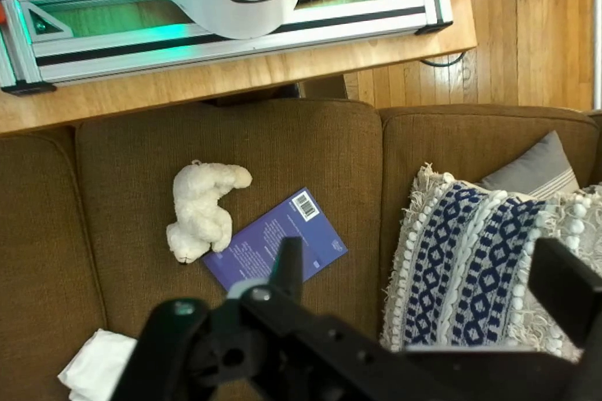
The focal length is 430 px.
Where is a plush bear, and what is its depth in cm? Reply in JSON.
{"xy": [199, 233], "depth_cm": 68.7}
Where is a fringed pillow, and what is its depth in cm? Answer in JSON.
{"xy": [462, 302], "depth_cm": 68.9}
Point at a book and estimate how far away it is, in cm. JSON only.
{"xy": [297, 219], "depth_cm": 79.5}
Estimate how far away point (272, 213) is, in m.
0.78
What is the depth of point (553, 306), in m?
0.14
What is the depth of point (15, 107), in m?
0.60
